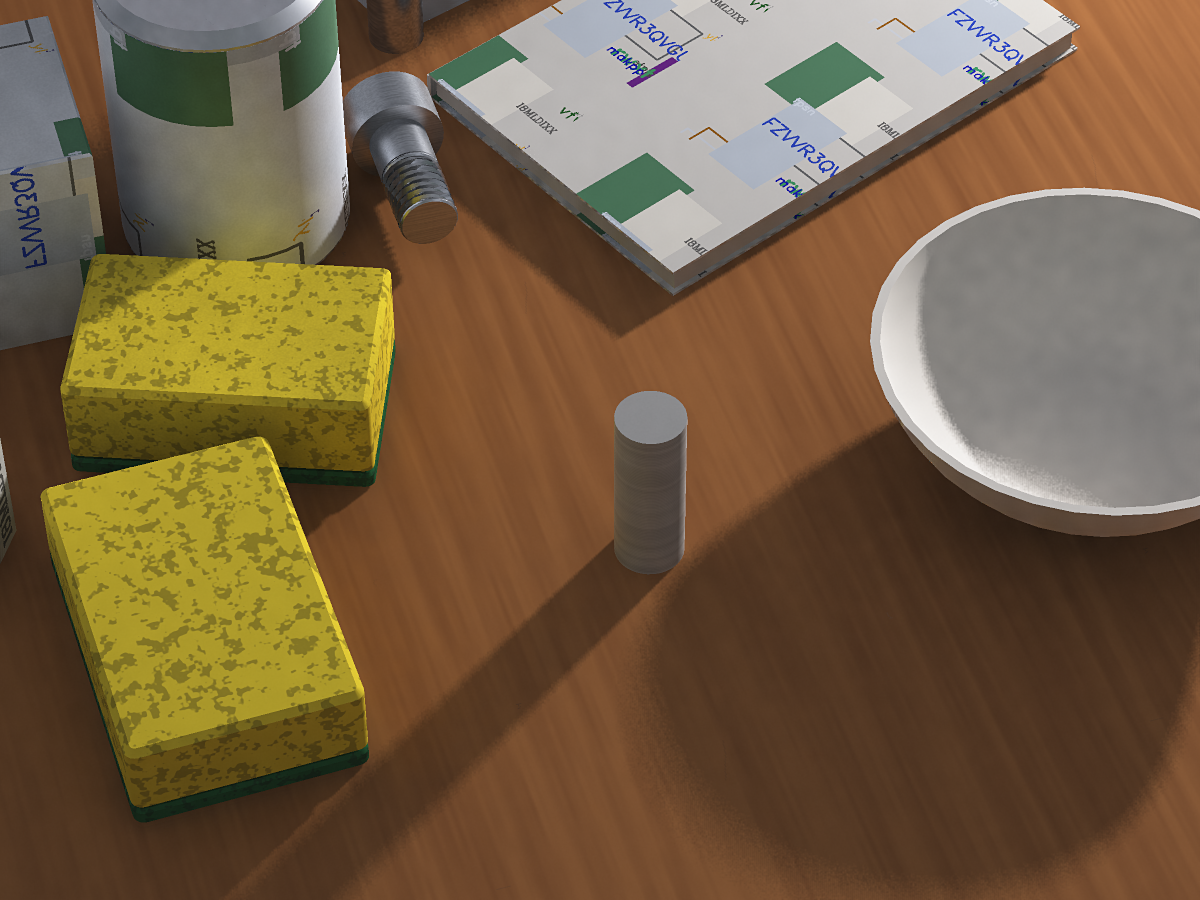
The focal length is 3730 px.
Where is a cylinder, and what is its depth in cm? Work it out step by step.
Position in the image: (650, 481)
Edges: (614, 482), (685, 482)
Apparent size = 685 - 614 = 71 px
Actual size ≈ 2.1 cm
Depth = focal length · actual size / apparent size = 3730 · 2.1 / 71 = 110.3 cm
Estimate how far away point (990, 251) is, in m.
1.164
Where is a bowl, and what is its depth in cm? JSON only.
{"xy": [1054, 357], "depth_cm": 116.8}
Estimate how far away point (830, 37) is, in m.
1.262
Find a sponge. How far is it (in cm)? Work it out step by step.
Position in the image: (204, 629)
Edges: (84, 665), (324, 587)
Apparent size = √((324 - 84)² + (665 - 587)²) = 252 px
Actual size ≈ 7.1 cm
Depth = focal length · actual size / apparent size = 3730 · 7.1 / 252 = 105.1 cm
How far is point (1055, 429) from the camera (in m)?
1.148
